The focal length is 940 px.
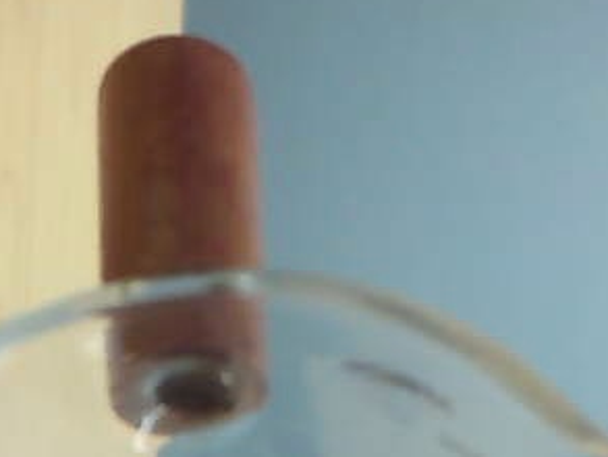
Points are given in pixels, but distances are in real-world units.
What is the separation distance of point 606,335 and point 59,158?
436 millimetres

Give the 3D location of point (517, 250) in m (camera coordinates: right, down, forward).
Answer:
(0.169, 0.017, 0.738)

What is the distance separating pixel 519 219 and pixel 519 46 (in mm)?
138

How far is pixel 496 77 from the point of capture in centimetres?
74.4

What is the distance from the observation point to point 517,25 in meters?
0.743

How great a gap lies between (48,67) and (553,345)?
0.432 meters

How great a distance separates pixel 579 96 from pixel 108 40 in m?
0.366

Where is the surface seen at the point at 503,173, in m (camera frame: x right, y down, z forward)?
(0.159, -0.044, 0.741)

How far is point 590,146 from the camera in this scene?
0.732 m

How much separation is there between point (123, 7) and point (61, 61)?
0.093m

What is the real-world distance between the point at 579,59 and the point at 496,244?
16.1cm

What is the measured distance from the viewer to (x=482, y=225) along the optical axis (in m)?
0.743

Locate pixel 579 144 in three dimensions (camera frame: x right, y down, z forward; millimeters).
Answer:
(218, -67, 733)

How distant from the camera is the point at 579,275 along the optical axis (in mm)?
731

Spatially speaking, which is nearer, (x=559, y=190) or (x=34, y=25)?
(x=34, y=25)

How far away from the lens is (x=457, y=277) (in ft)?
2.442

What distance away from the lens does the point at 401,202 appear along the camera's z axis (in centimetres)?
75.2

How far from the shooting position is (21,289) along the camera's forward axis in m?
0.502

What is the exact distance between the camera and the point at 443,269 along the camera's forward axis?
746 millimetres
